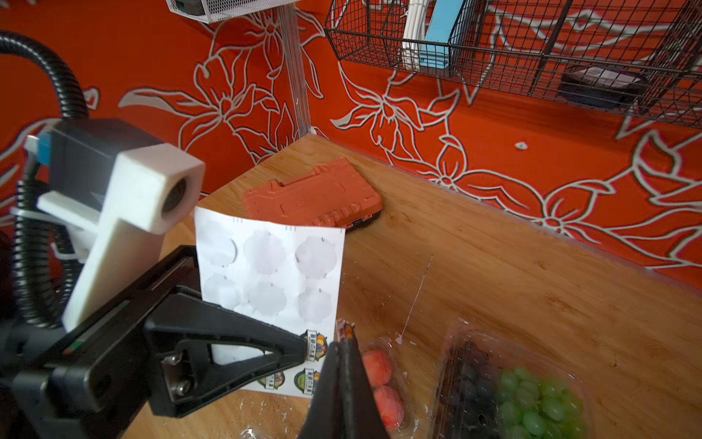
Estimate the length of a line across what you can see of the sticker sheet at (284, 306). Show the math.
Real size ≈ 7.8 cm
Endpoints: (201, 295), (335, 314)
Size in pixels = √((335 - 201)² + (314 - 295)²) = 135 px
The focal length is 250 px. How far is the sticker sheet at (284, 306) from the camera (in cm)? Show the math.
Depth = focal length × real size / size in pixels = 250 × 7.8 / 135 = 14.4 cm
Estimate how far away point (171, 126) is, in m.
0.576
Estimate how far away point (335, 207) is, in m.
0.512
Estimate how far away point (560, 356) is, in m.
0.358
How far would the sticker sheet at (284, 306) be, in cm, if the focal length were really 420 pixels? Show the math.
Depth = focal length × real size / size in pixels = 420 × 7.8 / 135 = 24.3 cm
